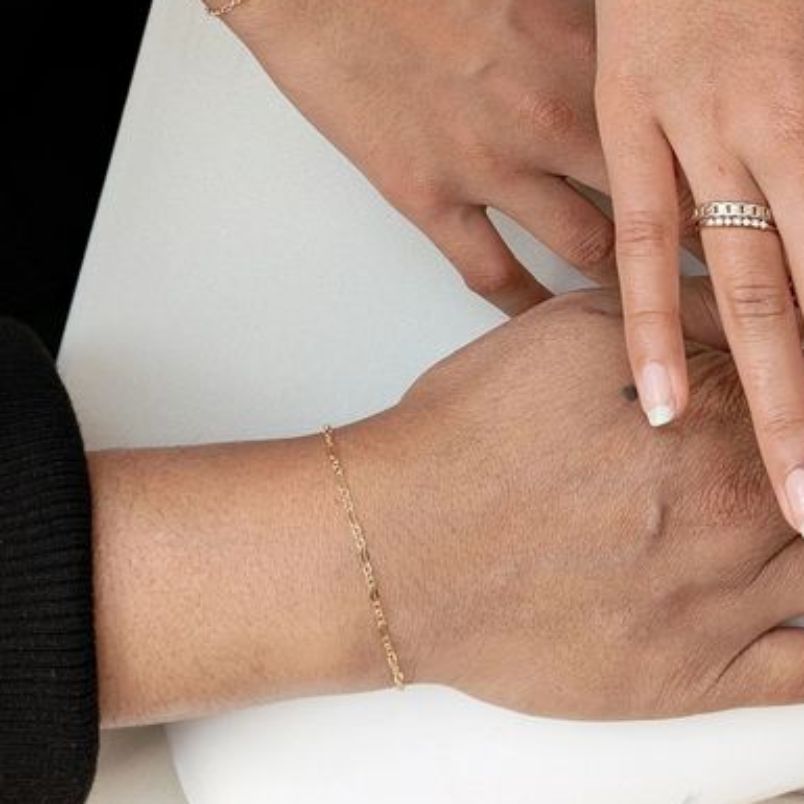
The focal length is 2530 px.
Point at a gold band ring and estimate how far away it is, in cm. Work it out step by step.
Pixel: (734, 214)
Edge pixels: (692, 214), (771, 216)
Apparent size = sqrt((771 - 692)**2 + (216 - 214)**2) = 79 px
Physical size ~ 1.7 cm
Depth = focal length * physical size / apparent size = 2530 * 1.7 / 79 = 54.4 cm
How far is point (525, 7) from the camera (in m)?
0.61
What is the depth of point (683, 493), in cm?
56.0
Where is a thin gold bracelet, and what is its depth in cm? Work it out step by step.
Pixel: (364, 560)
Edge pixels: (324, 424), (399, 688)
Apparent size = sqrt((399 - 324)**2 + (688 - 424)**2) = 274 px
Physical size ~ 6.1 cm
Depth = focal length * physical size / apparent size = 2530 * 6.1 / 274 = 56.3 cm
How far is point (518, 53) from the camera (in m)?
0.60
